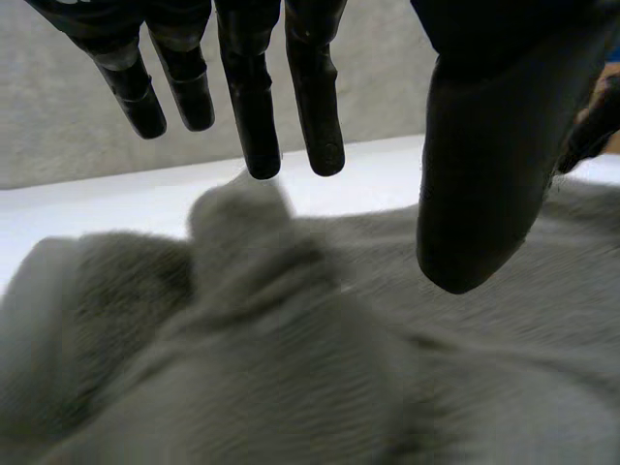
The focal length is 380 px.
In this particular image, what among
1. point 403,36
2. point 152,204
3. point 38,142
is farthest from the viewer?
point 403,36

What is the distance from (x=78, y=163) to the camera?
0.591m

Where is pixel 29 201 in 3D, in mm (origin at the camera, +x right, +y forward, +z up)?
(-362, 485, 43)

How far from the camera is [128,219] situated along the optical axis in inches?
15.69

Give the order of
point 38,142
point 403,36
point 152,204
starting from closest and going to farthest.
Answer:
point 152,204 → point 38,142 → point 403,36

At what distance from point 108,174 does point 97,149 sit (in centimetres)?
4.2

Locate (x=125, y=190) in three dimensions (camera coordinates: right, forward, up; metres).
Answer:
(-0.255, 0.521, 0.062)

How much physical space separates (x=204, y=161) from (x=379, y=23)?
0.460 meters

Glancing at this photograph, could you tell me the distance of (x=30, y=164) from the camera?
560mm

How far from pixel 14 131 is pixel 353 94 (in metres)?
0.594

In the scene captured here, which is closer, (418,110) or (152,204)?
(152,204)

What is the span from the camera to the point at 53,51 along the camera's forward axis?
535 millimetres

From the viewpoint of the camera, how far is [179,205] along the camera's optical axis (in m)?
0.441

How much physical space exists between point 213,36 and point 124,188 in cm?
30.0

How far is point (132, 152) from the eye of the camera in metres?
0.624

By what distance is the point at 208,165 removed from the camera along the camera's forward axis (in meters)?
0.669

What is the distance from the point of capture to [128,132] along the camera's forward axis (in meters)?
0.611

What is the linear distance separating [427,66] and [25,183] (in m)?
0.826

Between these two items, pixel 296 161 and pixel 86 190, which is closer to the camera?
pixel 86 190

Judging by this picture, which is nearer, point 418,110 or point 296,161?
point 296,161

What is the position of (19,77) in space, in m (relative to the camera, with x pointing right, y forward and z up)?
(-0.405, 0.525, 0.221)

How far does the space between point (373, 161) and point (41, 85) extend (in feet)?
1.648

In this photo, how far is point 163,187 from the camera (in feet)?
1.745
